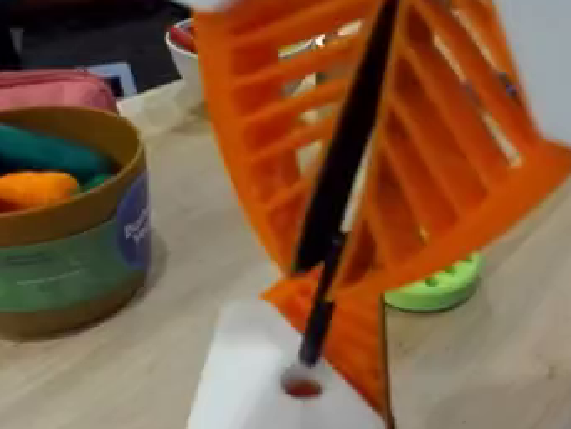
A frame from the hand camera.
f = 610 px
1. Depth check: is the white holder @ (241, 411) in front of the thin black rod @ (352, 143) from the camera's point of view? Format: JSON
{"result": true}
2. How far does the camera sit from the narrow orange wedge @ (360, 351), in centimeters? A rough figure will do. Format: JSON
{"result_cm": 13}
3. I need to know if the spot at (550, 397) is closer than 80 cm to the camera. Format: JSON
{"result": true}
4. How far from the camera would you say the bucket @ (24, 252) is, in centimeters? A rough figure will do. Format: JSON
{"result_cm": 36}
